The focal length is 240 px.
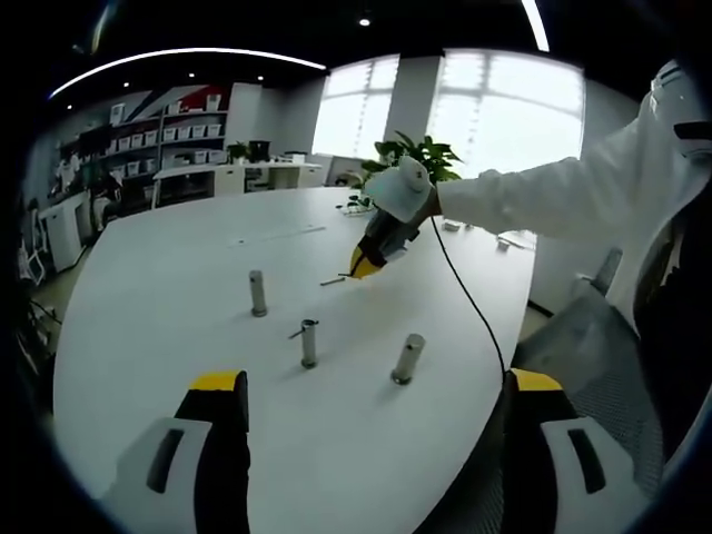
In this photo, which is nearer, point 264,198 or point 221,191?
point 264,198

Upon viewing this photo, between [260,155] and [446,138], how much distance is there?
2.728 metres

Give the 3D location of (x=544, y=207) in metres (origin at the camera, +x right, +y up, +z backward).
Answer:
(0.229, 0.085, -0.242)

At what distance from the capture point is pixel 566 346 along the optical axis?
0.754 ft

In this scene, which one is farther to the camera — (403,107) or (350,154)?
(350,154)

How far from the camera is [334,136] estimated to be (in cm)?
352.7

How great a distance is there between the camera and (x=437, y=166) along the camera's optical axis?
0.836 metres

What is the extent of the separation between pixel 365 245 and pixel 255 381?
253 millimetres

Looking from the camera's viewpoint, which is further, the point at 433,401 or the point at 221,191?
the point at 221,191

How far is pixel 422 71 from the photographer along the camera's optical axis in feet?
7.085

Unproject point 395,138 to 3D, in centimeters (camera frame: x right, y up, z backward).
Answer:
(31.0, 172.6, -270.3)

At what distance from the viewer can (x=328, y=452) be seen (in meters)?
0.165

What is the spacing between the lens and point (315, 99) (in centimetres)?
363.0

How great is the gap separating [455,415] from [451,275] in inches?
14.81

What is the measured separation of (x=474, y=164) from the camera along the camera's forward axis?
2206 millimetres

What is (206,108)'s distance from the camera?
9.861ft

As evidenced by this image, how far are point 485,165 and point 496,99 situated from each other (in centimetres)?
82.4

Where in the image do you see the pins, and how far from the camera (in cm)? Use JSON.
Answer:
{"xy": [308, 344], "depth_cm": 23.7}
